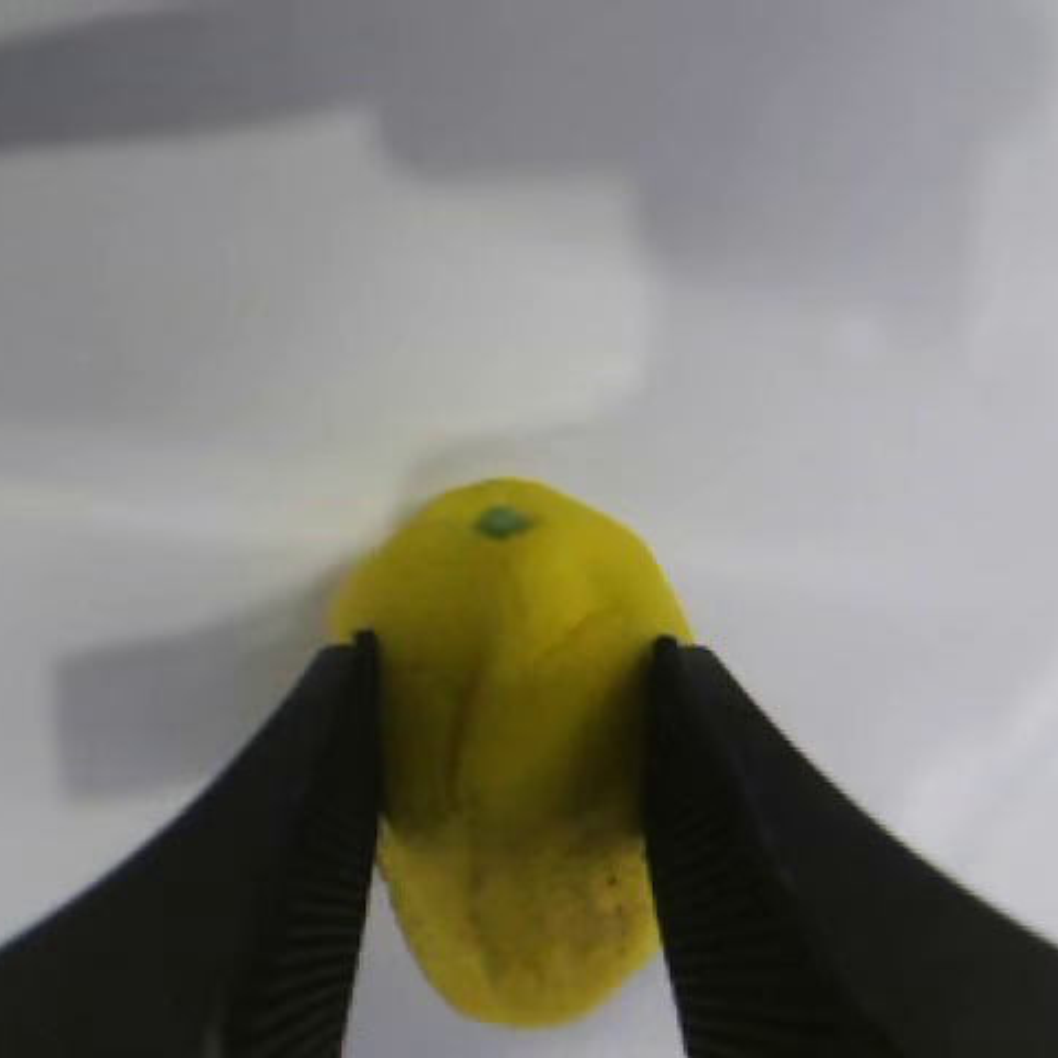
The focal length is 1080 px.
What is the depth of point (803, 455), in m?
0.187
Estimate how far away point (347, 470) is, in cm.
14.5
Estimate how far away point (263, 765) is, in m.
0.090
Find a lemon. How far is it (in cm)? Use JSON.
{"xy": [516, 752], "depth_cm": 10.8}
